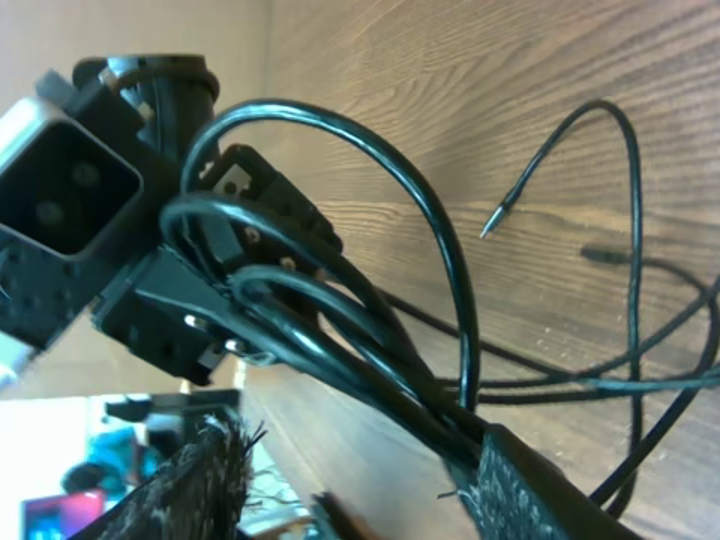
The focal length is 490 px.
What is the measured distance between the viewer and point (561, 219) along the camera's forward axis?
1.046 ft

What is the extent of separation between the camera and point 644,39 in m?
0.27

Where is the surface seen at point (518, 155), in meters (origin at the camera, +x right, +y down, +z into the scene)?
(0.116, -0.084, 0.354)

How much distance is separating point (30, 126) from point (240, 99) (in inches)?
31.70

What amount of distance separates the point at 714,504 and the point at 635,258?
129mm

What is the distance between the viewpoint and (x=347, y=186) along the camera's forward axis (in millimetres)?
595

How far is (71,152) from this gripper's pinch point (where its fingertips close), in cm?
14.1

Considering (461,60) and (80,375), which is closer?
(461,60)

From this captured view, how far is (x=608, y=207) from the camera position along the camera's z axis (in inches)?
11.41

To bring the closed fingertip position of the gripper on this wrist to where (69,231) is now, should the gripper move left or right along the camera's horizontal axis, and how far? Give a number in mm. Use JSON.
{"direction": "left", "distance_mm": 105}

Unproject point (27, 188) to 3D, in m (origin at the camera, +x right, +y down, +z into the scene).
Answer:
(-0.108, -0.027, 0.159)

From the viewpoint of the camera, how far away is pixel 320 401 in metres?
0.64

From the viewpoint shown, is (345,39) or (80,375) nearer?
(345,39)

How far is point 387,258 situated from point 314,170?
242 millimetres

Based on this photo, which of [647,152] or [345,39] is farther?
[345,39]

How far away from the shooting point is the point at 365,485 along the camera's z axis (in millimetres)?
527

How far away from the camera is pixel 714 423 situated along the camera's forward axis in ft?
0.77

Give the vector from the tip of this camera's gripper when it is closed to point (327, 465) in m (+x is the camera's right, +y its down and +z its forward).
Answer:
(-0.041, 0.211, 0.516)

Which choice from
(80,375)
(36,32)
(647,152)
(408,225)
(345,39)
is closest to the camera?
(647,152)

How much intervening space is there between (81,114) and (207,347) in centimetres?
10.7

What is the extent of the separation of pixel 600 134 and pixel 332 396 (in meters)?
0.43

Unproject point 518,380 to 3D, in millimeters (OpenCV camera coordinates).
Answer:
(113, 79, 346)

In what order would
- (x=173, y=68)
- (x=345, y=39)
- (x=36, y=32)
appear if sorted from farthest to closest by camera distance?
(x=36, y=32)
(x=345, y=39)
(x=173, y=68)

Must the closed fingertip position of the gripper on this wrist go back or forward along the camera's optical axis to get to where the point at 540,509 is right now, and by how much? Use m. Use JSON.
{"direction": "back", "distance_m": 0.031}

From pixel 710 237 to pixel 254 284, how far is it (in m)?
0.23

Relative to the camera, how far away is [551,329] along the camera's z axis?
0.32m

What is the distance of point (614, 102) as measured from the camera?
28.9cm
